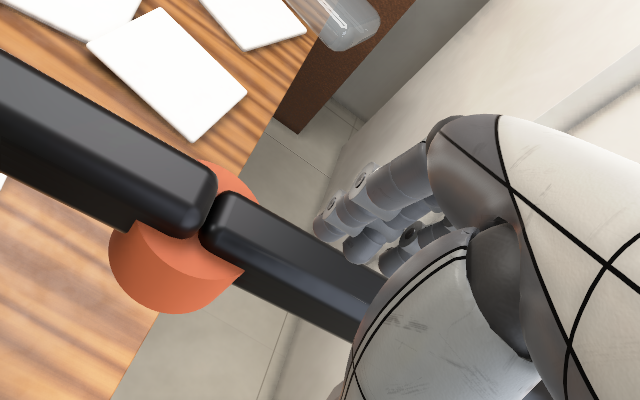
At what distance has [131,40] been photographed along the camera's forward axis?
3.147 feet

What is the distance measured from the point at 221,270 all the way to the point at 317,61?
187.6cm

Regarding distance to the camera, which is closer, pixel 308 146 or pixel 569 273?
pixel 569 273

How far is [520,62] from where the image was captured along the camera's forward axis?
1.30 m

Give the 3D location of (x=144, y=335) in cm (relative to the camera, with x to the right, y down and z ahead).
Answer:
(-25.8, 19.9, 71.7)

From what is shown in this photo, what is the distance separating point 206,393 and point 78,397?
0.90 meters

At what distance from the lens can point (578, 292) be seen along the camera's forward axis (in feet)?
0.21

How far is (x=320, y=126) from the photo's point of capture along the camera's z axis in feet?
8.05

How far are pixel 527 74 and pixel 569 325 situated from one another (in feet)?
4.27

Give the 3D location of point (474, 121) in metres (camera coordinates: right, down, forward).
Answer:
(0.038, -0.019, 0.120)

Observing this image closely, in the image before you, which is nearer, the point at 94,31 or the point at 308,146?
the point at 94,31

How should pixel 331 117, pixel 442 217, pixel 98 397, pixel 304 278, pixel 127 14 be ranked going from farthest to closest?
pixel 331 117 → pixel 442 217 → pixel 127 14 → pixel 98 397 → pixel 304 278

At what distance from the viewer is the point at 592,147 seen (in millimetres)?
91

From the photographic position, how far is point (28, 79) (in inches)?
9.08

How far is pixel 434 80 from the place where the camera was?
1827 mm

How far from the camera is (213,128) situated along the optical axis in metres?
1.01

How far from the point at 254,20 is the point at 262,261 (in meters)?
1.12

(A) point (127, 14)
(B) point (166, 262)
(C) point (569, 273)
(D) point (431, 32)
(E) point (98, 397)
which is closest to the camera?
(C) point (569, 273)

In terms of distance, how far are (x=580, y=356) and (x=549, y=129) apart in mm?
58

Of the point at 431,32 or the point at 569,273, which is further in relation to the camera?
the point at 431,32

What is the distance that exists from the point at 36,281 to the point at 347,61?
1570 millimetres

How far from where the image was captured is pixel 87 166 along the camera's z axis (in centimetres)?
22.9

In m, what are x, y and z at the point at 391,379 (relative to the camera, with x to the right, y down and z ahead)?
(0.013, 0.033, 0.089)
